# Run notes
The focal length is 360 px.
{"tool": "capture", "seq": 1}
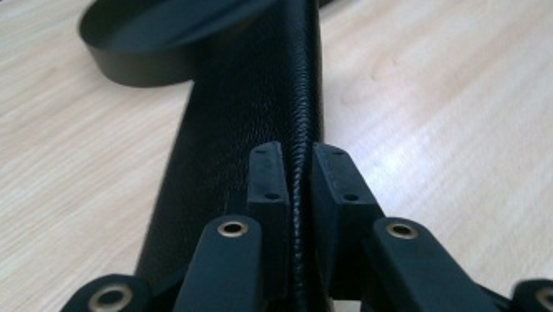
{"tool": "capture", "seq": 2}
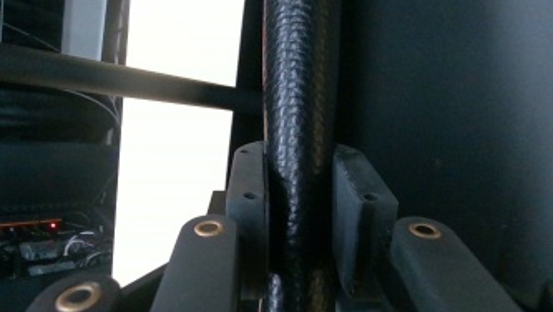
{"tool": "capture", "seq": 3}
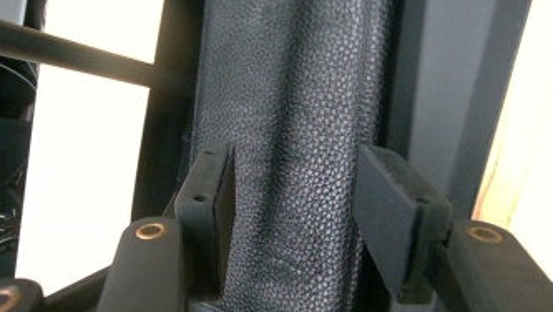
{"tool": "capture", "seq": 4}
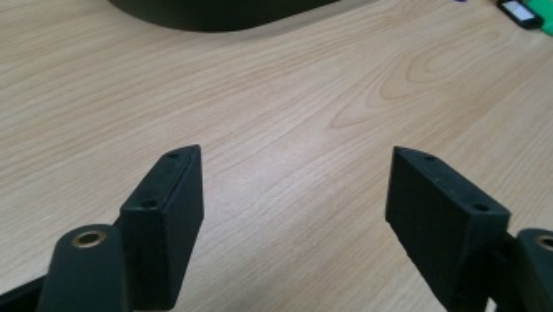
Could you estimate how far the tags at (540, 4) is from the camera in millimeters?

around 325 mm

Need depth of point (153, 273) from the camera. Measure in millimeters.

around 71 mm

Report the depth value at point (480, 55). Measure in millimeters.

around 272 mm

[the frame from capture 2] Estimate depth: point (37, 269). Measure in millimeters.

around 1369 mm

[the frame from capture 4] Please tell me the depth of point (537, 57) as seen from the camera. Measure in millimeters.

around 286 mm

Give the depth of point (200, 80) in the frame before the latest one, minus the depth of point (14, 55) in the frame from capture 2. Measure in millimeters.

72 mm

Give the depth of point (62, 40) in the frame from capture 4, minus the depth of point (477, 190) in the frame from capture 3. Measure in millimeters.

68 mm

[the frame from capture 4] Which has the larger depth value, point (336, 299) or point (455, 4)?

point (455, 4)

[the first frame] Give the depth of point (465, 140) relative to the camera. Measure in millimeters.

around 193 mm

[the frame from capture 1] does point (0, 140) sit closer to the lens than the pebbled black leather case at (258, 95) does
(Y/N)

N

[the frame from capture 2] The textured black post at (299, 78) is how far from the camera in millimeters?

around 94 mm

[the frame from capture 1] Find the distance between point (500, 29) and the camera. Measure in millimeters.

around 251 mm

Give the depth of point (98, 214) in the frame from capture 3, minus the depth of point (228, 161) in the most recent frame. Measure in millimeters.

98 mm

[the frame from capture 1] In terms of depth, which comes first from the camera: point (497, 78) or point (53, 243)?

point (53, 243)

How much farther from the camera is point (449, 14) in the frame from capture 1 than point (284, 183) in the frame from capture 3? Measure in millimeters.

119 mm

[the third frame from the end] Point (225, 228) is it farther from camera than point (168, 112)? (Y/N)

N

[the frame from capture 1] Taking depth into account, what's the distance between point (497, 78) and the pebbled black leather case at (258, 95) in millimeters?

around 148 mm

